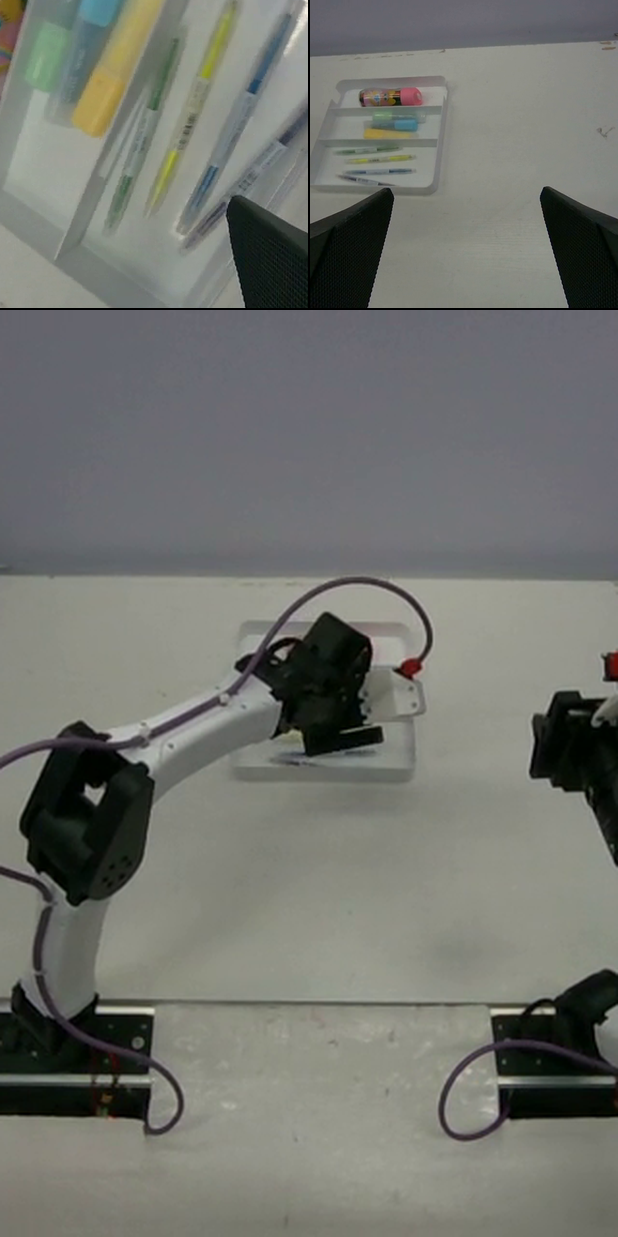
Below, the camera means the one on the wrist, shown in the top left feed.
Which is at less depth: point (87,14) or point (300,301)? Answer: point (300,301)
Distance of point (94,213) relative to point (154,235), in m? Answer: 0.048
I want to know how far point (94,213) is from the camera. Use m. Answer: 0.305
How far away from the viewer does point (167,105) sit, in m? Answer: 0.264
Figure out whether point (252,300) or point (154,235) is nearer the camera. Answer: point (252,300)
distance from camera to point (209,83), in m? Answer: 0.250
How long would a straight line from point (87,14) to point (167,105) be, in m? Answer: 0.074
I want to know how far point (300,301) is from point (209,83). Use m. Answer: 0.171
